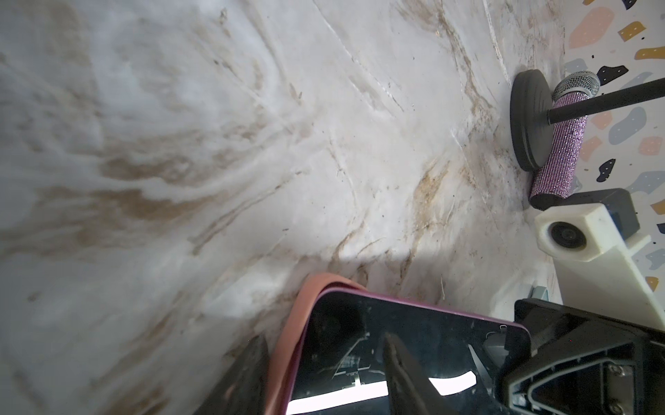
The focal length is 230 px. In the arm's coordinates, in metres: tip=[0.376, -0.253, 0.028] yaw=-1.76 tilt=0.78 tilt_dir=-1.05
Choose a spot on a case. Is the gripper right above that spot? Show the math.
Case: at (306, 298)
Spot straight below the gripper: (318, 348)
Gap right in the image ≈ -0.003 m
Gap up in the image ≈ 0.019 m
Image right, in the arm's axes = (cos(yaw), sin(yaw)) = (cos(-1.76), sin(-1.76)) = (-0.188, -0.982)
Image up, in the arm's axes = (-sin(yaw), cos(yaw)) = (0.982, -0.188)
Move = gap right × image right + gap up × image up = -0.003 × (-0.188, -0.982) + 0.019 × (0.982, -0.188) = (0.019, -0.001) m
Goal = tip + move = (0.376, -0.253) + (0.019, -0.001) = (0.395, -0.254) m
Length of the move = √(0.019² + (-0.001)²) = 0.019 m
Lined up (within 0.02 m)? 0.019 < 0.02, so yes
